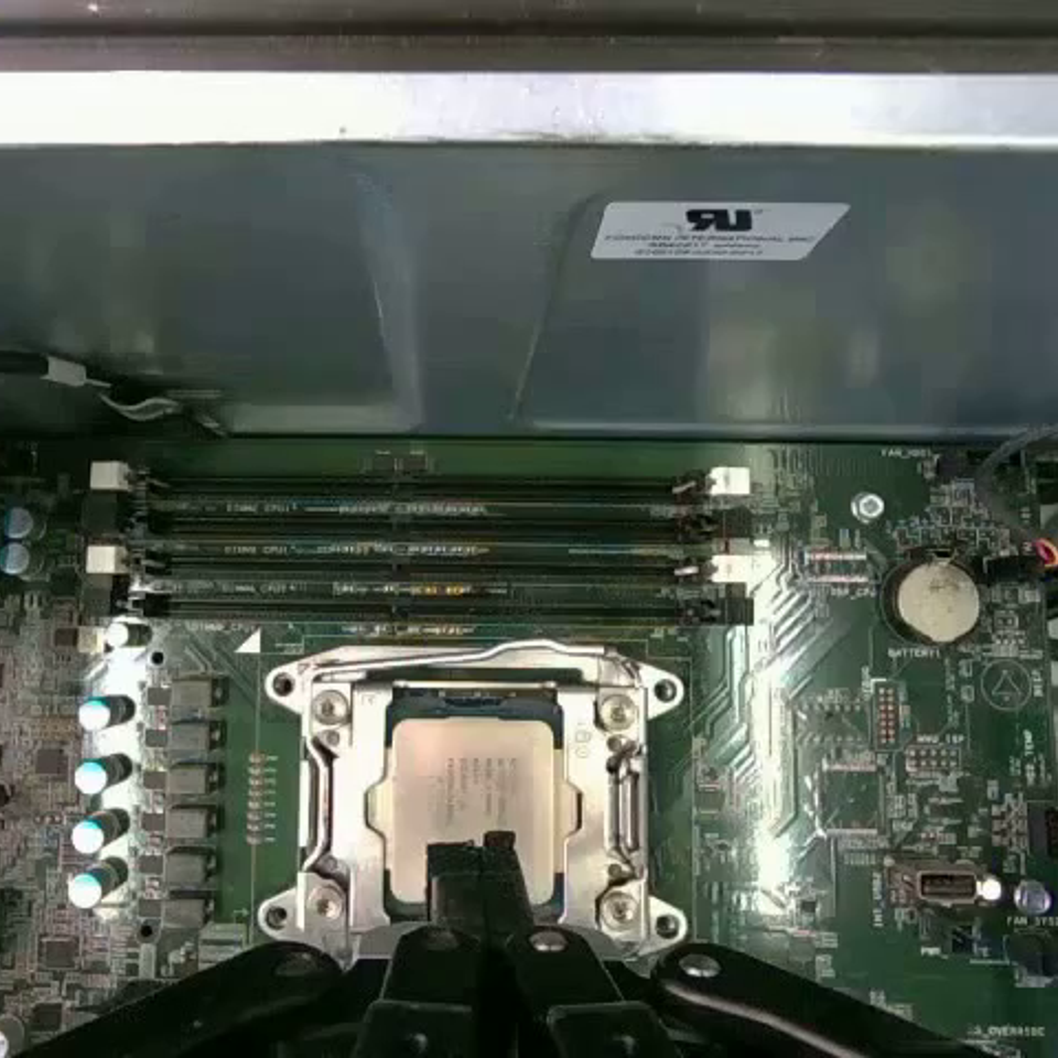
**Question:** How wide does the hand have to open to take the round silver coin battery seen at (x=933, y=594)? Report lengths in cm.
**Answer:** 2.2 cm

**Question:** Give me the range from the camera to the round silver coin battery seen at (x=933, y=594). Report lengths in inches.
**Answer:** 8.4 in

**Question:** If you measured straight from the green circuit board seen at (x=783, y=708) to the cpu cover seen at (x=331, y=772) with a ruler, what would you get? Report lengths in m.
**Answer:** 0.112 m

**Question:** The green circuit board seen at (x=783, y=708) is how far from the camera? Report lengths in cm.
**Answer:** 21.5 cm

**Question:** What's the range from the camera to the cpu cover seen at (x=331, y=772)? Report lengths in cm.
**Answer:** 21.0 cm

